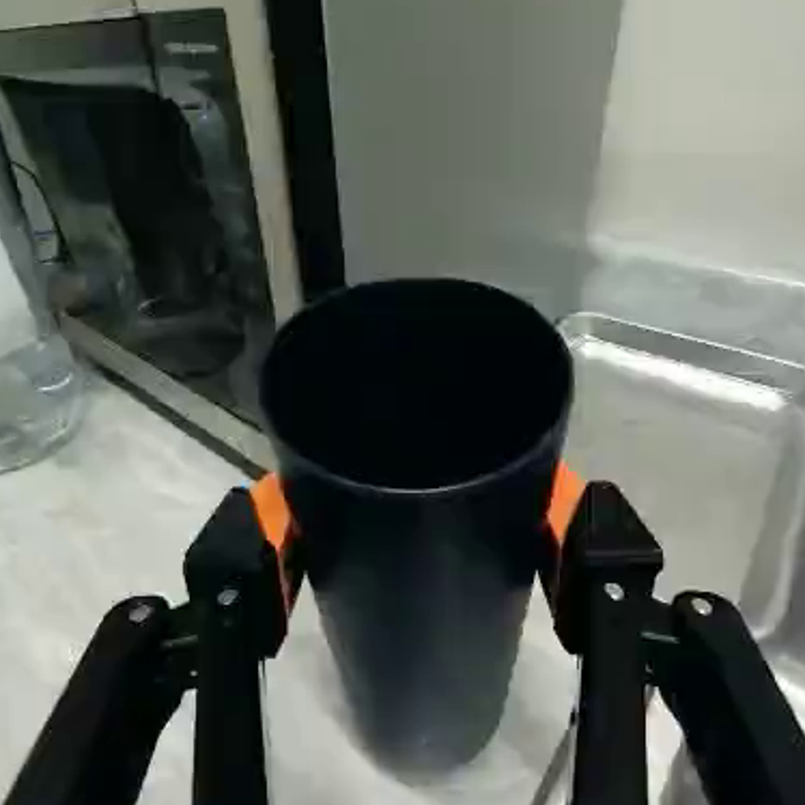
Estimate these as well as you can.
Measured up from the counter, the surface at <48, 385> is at 2.3 inches.
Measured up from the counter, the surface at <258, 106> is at 10.1 inches.
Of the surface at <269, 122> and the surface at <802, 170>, the surface at <269, 122> is higher.
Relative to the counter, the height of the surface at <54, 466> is 0.0 inches.
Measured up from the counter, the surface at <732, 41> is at 11.0 inches.
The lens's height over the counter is 10.7 inches.
